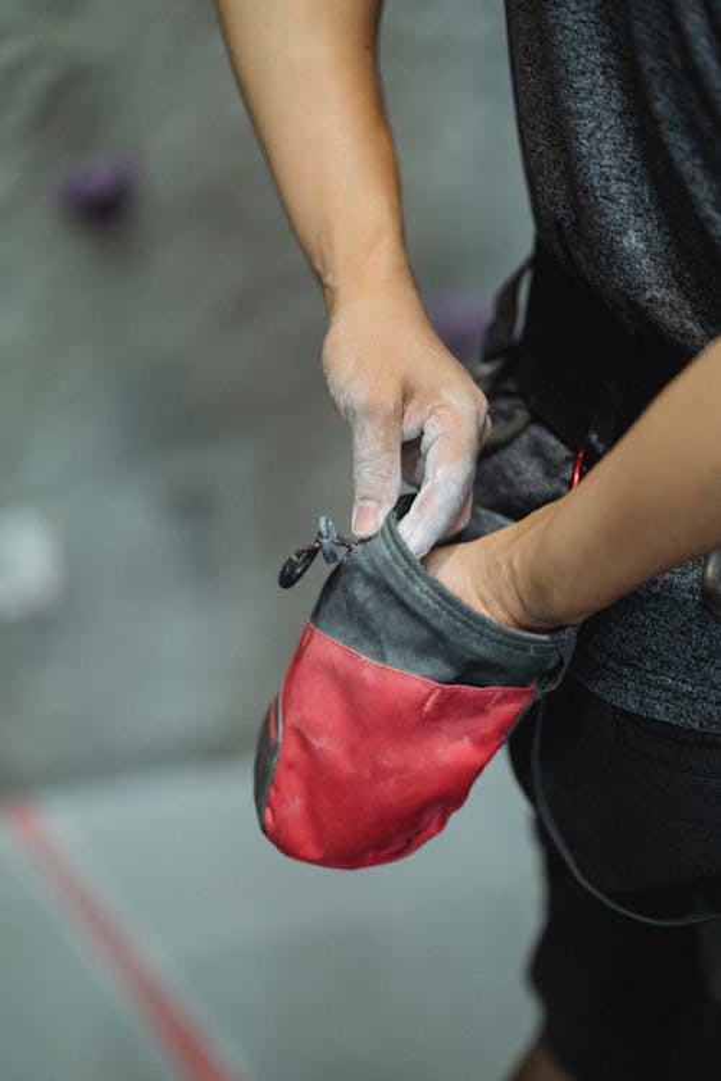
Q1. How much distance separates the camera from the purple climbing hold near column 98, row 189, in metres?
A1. 2.73

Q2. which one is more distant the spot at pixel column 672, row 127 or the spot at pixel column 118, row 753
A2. spot at pixel column 118, row 753

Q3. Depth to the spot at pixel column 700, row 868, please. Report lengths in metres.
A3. 1.60

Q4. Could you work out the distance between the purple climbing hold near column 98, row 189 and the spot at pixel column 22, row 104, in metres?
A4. 0.17

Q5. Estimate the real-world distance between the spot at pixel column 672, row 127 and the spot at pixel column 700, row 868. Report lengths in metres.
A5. 0.61

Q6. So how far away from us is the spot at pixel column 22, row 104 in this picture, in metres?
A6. 2.63

